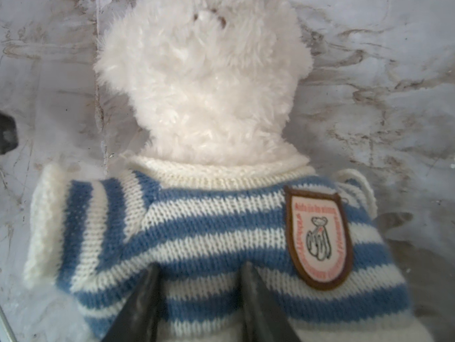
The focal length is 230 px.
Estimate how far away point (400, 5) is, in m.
0.183
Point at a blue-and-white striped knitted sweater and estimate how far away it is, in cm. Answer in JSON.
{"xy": [193, 218], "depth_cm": 8.9}
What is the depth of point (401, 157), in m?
0.153
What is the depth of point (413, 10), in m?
0.179
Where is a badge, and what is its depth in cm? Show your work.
Position in the image: (317, 236)
Edge pixels: (286, 238), (349, 237)
Apparent size = √((349 - 286)² + (238 - 237)²) = 63 px
Actual size ≈ 2.5 cm
Depth = focal length · actual size / apparent size = 230 · 2.5 / 63 = 9.1 cm
